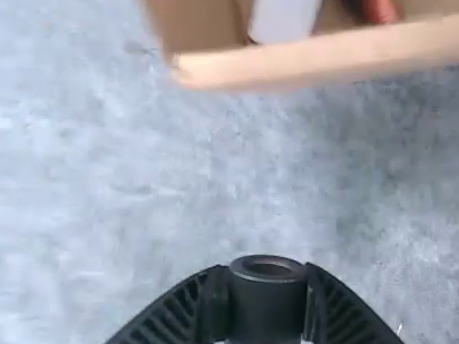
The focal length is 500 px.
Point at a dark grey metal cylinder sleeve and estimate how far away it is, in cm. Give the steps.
Position in the image: (266, 283)
Edges: (227, 336), (300, 341)
Size in pixels = sqrt((300 - 227)^2 + (341 - 336)^2) = 73 px
Actual size ≈ 1.8 cm
Depth = focal length * actual size / size in pixels = 500 * 1.8 / 73 = 12.3 cm
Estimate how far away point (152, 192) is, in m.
0.168
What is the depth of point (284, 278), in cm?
11.6
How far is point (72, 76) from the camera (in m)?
0.162
